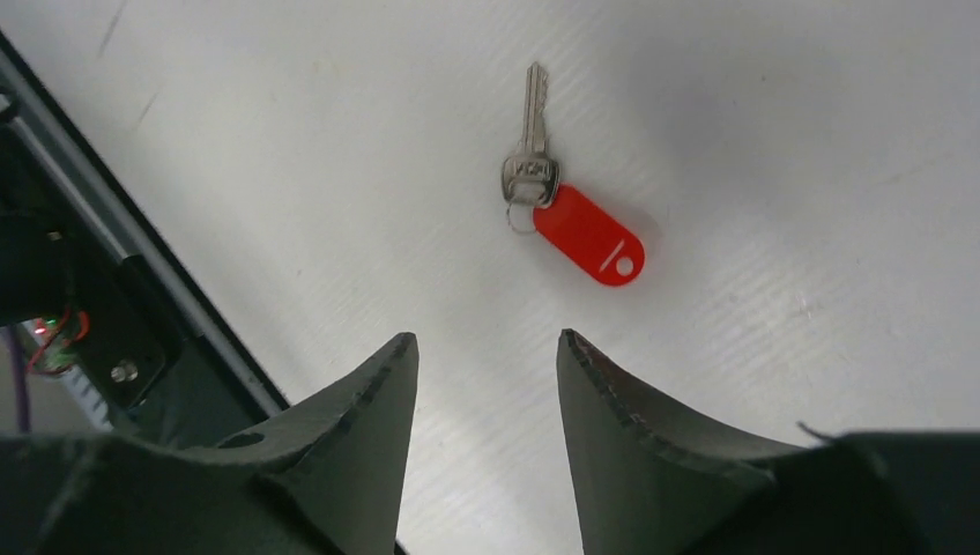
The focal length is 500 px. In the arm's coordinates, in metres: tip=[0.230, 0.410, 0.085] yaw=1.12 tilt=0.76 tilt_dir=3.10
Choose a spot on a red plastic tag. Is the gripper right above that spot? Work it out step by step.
Red plastic tag: pixel (589, 235)
Going straight down, the gripper lands at: (543, 296)
Gap right in the picture ≈ 0.020 m
Gap up in the picture ≈ 0.027 m
Picture right, in the arm's axes = (cos(yaw), sin(yaw)) = (cos(1.12), sin(1.12)) = (0.436, 0.900)
Picture up, in the arm's axes = (-sin(yaw), cos(yaw)) = (-0.900, 0.436)
Move = gap right · picture right + gap up · picture up = 0.020 · (0.436, 0.900) + 0.027 · (-0.900, 0.436) = (-0.016, 0.030) m
New position = tip + move = (0.230, 0.410) + (-0.016, 0.030) = (0.214, 0.440) m
Length of the move = √((-0.016)² + 0.030²) = 0.034 m
Lined up (within 0.02 m)? 0.034 ≥ 0.02, so no
